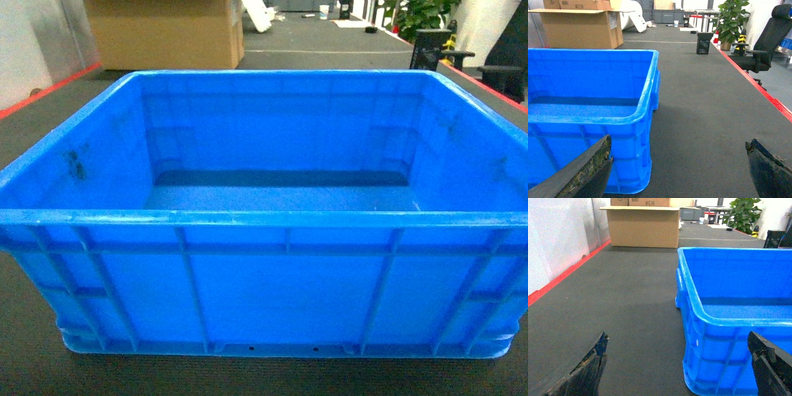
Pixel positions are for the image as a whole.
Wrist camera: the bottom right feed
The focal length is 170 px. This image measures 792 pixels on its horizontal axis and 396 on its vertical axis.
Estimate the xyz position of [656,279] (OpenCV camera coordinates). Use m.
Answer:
(-0.034, -0.091, 0.705)

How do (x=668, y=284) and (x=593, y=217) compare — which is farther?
(x=593, y=217)

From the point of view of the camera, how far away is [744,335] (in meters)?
0.201

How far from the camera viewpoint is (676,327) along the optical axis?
0.433m

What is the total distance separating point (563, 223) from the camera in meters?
0.774

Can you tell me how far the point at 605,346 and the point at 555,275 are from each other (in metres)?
0.784

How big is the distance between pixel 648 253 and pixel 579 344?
759mm

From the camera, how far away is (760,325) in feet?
0.623

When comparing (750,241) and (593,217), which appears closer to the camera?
(593,217)

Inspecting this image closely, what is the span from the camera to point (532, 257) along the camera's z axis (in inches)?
23.69

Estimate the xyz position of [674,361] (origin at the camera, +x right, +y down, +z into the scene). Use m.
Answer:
(0.022, 0.126, 0.341)

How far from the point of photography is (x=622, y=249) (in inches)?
43.02

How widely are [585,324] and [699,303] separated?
0.340 meters

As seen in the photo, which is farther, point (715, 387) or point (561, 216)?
point (561, 216)

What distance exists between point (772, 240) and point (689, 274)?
3.431ft

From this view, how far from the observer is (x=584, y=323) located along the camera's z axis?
445 millimetres

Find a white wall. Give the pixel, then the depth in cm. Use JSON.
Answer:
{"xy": [557, 247], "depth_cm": 73.9}

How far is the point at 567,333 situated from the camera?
40.8cm
